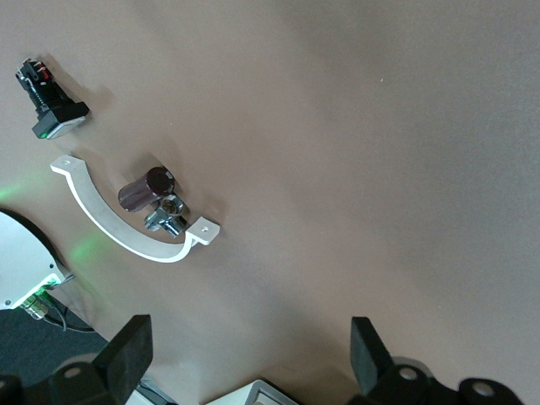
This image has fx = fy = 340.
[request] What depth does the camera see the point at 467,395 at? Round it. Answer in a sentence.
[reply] Relative to the camera, the point at 467,395 sits at a depth of 4 inches.
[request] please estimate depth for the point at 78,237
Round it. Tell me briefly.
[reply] The point at 78,237 sits 20 inches from the camera.
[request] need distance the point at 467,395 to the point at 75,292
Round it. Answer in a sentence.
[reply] Taking depth into account, the point at 467,395 and the point at 75,292 are 28 inches apart.
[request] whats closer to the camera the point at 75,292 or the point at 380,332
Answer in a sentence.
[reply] In this photo, of the point at 75,292 and the point at 380,332, the one closer to the camera is the point at 380,332.
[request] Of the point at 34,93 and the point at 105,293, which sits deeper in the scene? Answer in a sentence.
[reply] Comparing the point at 105,293 and the point at 34,93, the more distant object is the point at 105,293.
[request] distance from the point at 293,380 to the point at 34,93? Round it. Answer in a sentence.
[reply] The vector from the point at 293,380 to the point at 34,93 has a length of 17 inches.
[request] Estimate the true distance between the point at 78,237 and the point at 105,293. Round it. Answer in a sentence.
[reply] The actual distance between the point at 78,237 and the point at 105,293 is close to 5 inches.
